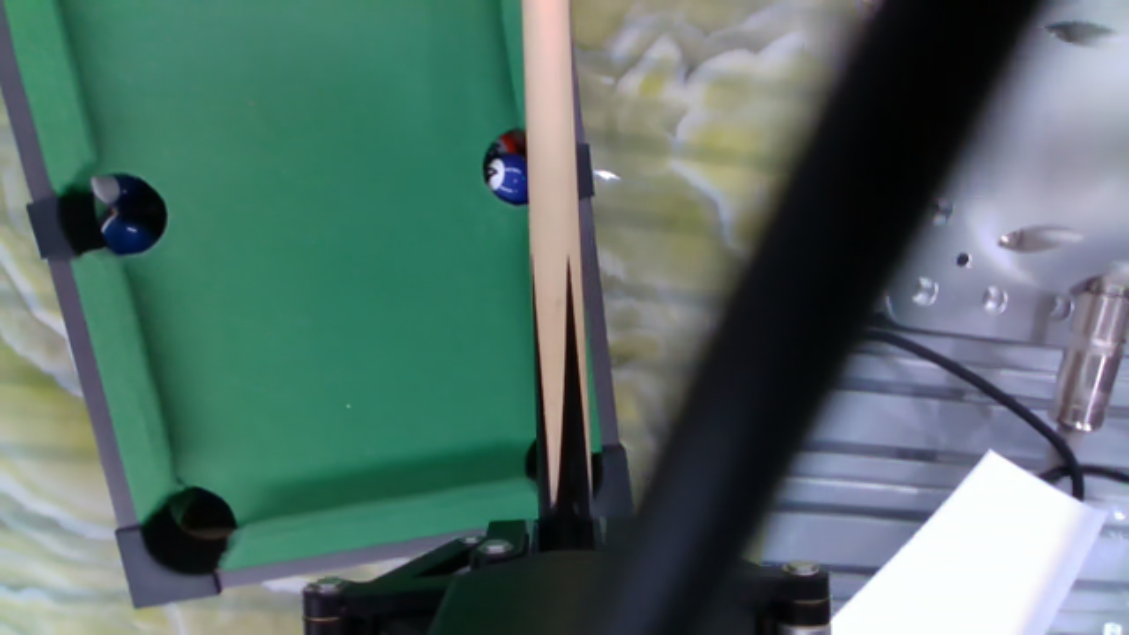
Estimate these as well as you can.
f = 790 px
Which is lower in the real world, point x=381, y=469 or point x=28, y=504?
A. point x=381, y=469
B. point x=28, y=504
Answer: B
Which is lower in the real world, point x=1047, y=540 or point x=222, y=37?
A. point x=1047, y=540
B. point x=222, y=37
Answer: B
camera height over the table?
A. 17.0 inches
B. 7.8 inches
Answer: A
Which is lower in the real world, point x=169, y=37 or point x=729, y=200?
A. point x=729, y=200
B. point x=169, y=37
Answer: A
